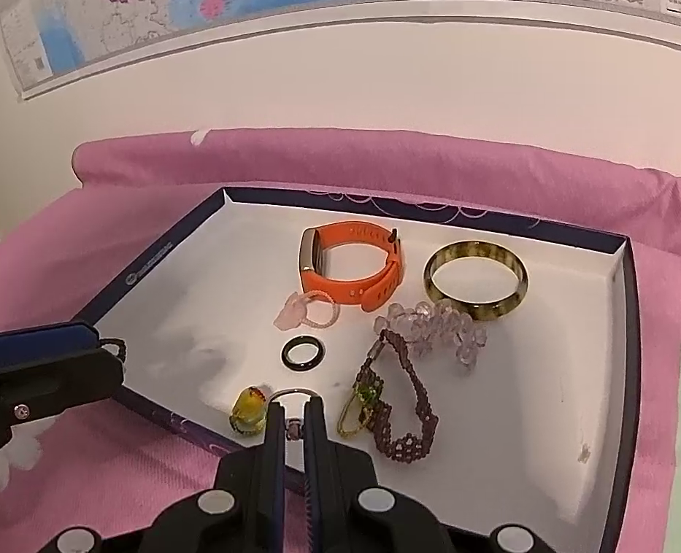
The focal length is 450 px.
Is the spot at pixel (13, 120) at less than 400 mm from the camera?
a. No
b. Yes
a
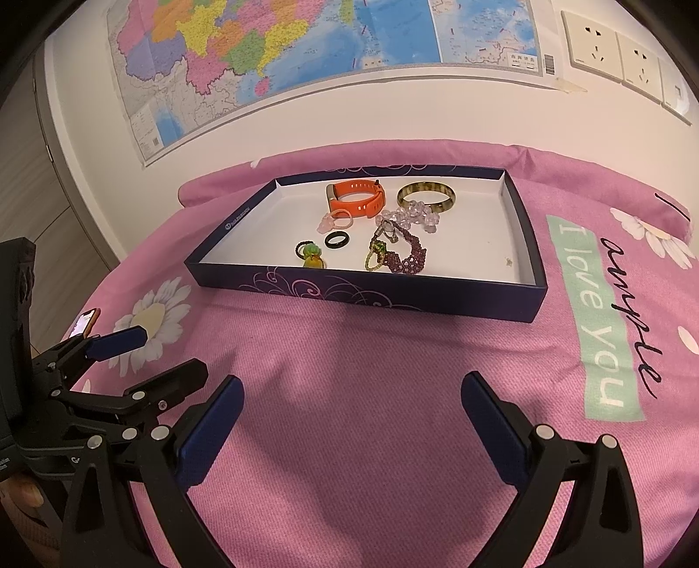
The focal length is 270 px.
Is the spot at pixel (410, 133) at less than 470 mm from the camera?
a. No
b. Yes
b
